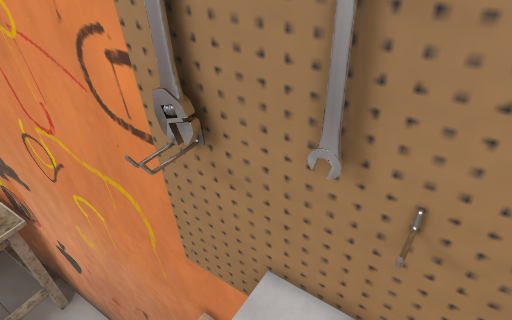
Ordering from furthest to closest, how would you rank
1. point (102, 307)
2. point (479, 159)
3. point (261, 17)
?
point (102, 307) > point (261, 17) > point (479, 159)

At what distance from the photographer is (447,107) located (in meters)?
0.234

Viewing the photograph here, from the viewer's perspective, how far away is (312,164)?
11.72 inches

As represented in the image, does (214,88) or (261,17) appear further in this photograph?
(214,88)

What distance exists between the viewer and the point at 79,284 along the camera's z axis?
165.8cm

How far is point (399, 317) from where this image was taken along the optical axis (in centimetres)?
38.4

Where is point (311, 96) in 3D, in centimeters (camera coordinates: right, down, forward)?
(4.5, -5.2, 29.1)

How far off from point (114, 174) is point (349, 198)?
1.657 feet

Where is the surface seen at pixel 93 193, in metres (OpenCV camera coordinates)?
(-0.373, 0.077, 0.820)

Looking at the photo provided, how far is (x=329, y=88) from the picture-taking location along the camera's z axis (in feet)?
0.829

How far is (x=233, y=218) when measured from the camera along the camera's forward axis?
0.471 m

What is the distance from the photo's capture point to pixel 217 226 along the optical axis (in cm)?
50.9

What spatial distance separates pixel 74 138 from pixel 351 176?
590 millimetres

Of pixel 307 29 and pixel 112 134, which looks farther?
pixel 112 134

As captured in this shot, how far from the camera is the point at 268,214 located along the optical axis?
0.419 metres

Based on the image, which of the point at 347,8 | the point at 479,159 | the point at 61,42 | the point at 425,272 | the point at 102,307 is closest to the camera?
the point at 347,8

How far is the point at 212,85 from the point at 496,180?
9.82 inches

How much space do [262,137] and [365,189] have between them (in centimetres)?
10.9

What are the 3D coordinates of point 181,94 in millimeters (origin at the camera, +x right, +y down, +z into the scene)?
(-75, -66, 359)

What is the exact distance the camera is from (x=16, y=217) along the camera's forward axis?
1446mm

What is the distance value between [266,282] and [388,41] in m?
0.353

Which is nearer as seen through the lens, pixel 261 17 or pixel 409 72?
pixel 409 72

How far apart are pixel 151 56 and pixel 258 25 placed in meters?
0.151
